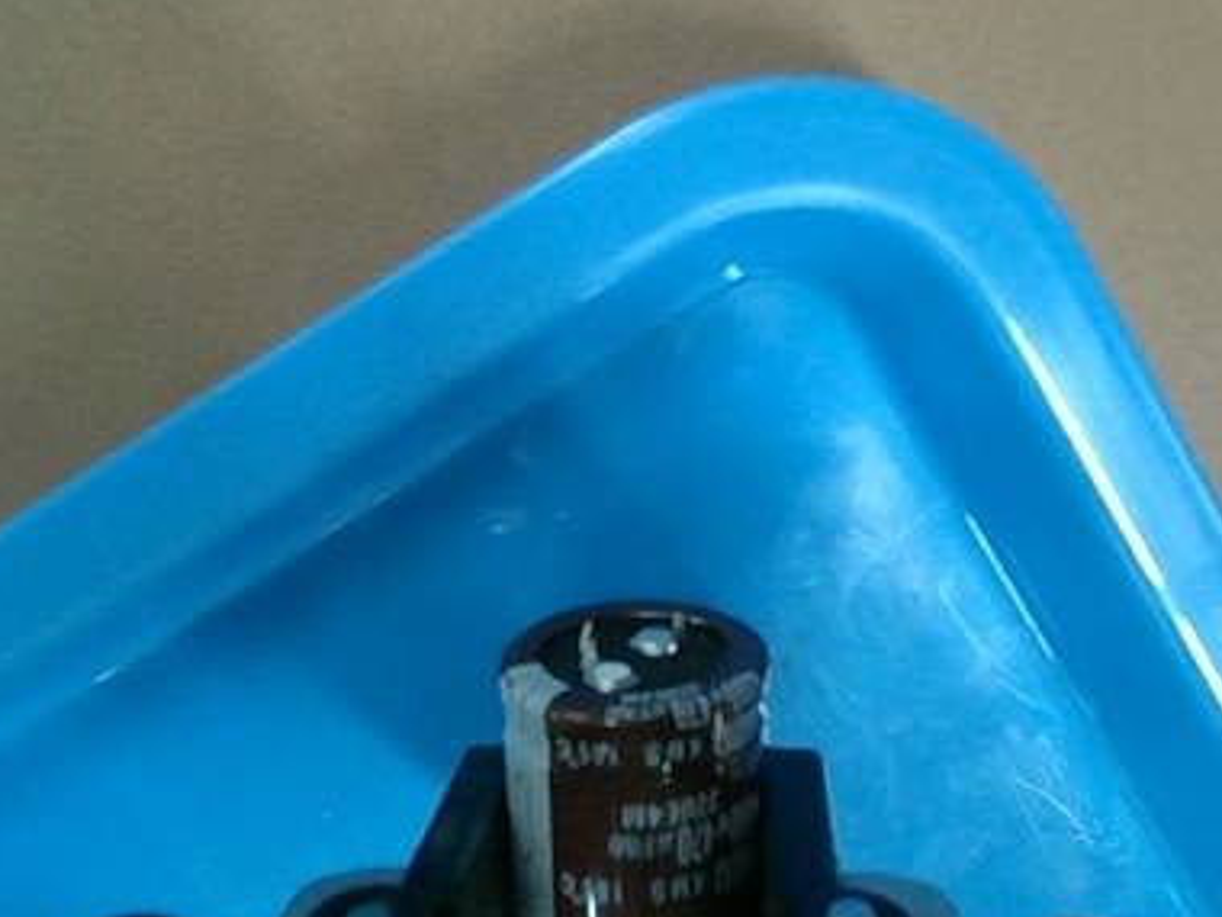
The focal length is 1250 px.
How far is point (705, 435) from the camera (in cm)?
16.6
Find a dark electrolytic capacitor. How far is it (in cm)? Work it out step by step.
Position in the image: (631, 699)
Endpoints: (516, 842), (760, 842)
Apparent size = 760 - 516 = 244 px
Actual size ~ 2.6 cm
Depth = focal length * actual size / apparent size = 1250 * 2.6 / 244 = 13.3 cm
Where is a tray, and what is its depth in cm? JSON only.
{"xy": [789, 365], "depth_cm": 16.5}
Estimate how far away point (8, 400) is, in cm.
16.0
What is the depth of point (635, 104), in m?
0.159
